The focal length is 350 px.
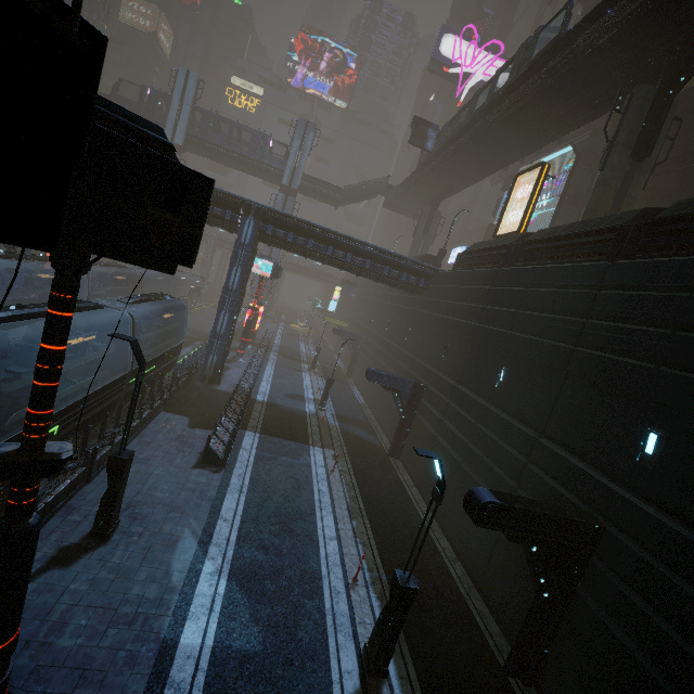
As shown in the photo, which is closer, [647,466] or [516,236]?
[647,466]

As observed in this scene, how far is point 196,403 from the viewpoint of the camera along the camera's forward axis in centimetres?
1981

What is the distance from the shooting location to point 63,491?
9992 mm

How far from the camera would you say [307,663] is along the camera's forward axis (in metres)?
8.12

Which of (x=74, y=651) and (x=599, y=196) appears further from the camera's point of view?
(x=599, y=196)

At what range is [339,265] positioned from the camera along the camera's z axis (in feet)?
77.4

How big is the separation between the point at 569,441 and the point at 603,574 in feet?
11.3

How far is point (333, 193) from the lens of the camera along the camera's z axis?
45.4 meters

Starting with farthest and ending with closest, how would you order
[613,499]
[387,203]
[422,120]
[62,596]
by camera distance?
[387,203] → [422,120] → [613,499] → [62,596]

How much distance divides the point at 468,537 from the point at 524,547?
5473mm

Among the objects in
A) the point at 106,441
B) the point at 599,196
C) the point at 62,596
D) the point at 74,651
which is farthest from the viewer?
the point at 599,196

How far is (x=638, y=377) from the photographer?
897cm

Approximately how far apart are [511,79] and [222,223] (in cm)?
2088

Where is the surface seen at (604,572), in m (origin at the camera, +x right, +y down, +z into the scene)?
(6.27, 5.48, 8.45)

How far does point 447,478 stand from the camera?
16141mm

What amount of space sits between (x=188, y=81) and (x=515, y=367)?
47.4 metres

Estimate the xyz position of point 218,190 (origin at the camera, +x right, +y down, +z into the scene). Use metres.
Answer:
(-7.84, -9.56, 21.17)

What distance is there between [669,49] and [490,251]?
10.9m

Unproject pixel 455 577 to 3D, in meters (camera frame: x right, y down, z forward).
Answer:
(3.95, 8.35, 12.58)

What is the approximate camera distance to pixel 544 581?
29.4 ft

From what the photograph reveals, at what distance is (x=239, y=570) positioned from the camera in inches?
392

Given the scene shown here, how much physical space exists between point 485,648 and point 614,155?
20.0 metres
